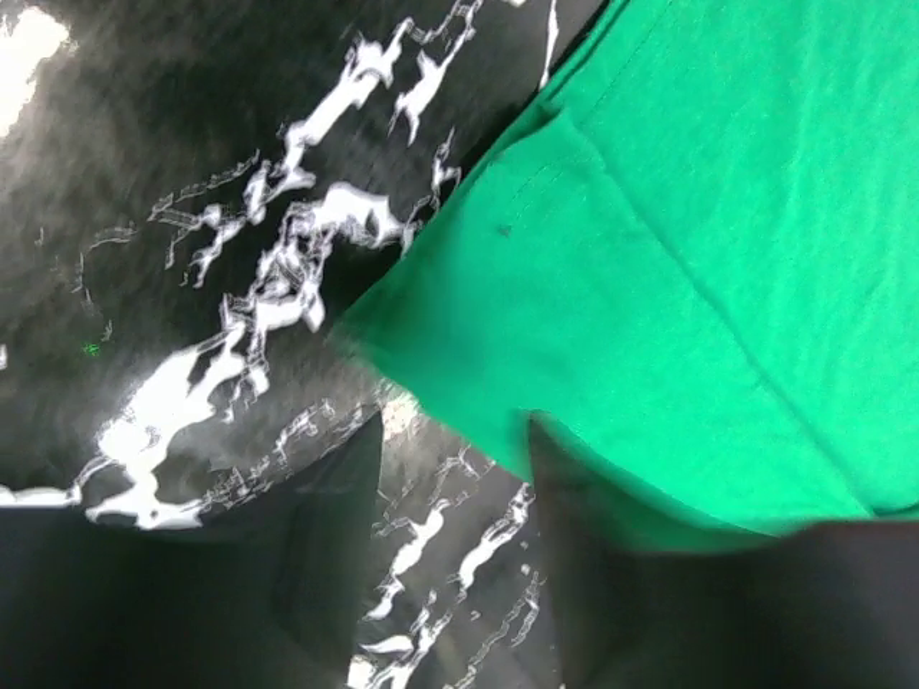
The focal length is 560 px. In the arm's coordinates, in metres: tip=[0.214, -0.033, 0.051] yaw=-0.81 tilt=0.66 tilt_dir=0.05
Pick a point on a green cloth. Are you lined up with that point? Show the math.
Green cloth: pixel (675, 264)
Where the gripper would land if lowered straight down: (397, 364)
Gap right in the picture: about 0.115 m
Gap up in the picture: about 0.023 m
Picture right, in the arm's axes = (cos(yaw), sin(yaw)) = (cos(-0.81), sin(-0.81)) = (0.689, -0.724)
Picture up, in the arm's axes = (-sin(yaw), cos(yaw)) = (0.724, 0.689)
Move = gap right * picture right + gap up * picture up = 0.115 * (0.689, -0.724) + 0.023 * (0.724, 0.689) = (0.096, -0.067) m
Target = tip + move = (0.214, -0.033) + (0.096, -0.067) = (0.310, -0.100) m
Length of the move = sqrt(0.096^2 + (-0.067)^2) = 0.117 m
Lined up (within 0.02 m)? 0.117 >= 0.02, so no
